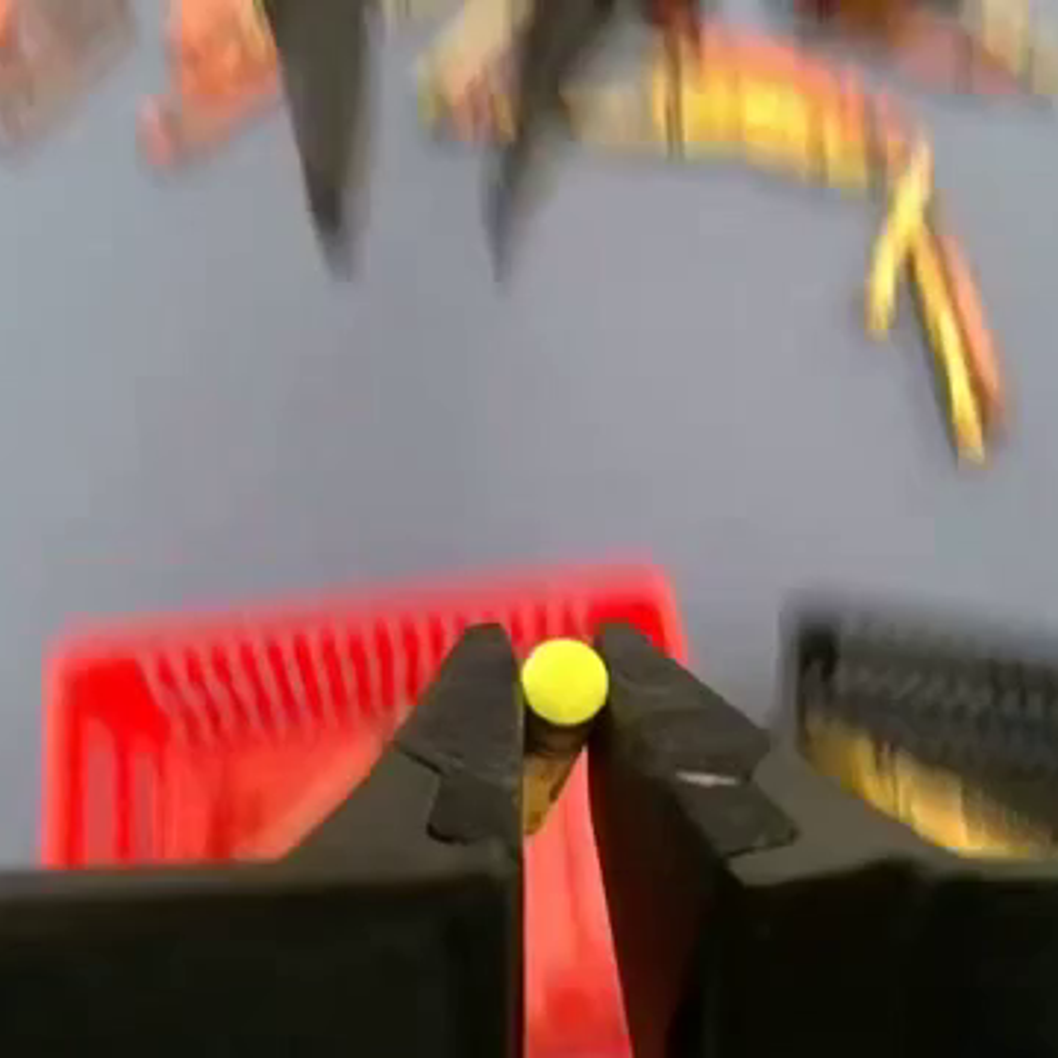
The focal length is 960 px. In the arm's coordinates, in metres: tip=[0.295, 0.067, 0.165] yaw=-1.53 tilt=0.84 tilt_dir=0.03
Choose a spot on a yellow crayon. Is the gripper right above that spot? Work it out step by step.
Yellow crayon: pixel (559, 683)
Where the gripper would land: (492, 881)
Error right in the picture ≈ -0.001 m
Error up in the picture ≈ -0.006 m (measured in the arm's xy plane; from this camera angle, the point appears above the landing spot)
Picture right, in the arm's axes = (cos(yaw), sin(yaw)) = (cos(-1.53), sin(-1.53)) = (0.041, -0.999)
Picture up, in the arm's axes = (-sin(yaw), cos(yaw)) = (0.999, 0.041)
Move = error right × picture right + error up × picture up = -0.001 × (0.041, -0.999) + (-0.006) × (0.999, 0.041) = (-0.006, 0.001) m
New position = tip + move = (0.295, 0.067) + (-0.006, 0.001) = (0.289, 0.068) m
Distance to move = √((-0.006)² + 0.001²) = 0.006 m
Lined up (within 0.02 m)? 0.006 < 0.02, so yes
